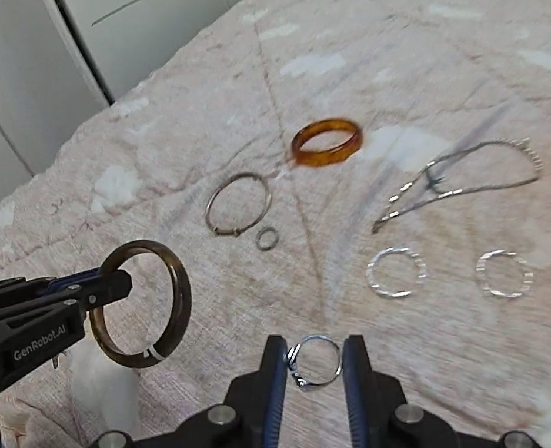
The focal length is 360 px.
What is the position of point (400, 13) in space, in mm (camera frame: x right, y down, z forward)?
(238, -434, 614)

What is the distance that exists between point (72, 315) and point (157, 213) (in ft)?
0.784

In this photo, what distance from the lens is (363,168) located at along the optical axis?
0.312 meters

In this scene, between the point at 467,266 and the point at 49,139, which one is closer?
the point at 467,266

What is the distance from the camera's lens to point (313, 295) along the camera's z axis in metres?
0.254

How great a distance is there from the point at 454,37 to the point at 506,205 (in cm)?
39.6

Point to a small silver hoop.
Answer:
(319, 363)

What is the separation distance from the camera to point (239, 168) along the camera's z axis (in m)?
0.373

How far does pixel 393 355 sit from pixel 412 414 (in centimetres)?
14.1

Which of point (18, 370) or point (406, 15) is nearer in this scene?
point (18, 370)

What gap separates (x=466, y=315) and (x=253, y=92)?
0.424 metres

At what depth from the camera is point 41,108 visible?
1.114 m

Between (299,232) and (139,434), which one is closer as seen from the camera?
(139,434)

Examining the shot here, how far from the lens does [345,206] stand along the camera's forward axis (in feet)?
0.947

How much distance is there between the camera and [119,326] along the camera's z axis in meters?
0.296

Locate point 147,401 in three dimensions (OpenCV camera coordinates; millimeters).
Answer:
(-99, 129, 233)

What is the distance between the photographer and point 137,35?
1089mm

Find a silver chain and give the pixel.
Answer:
(467, 179)

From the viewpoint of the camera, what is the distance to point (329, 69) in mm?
487
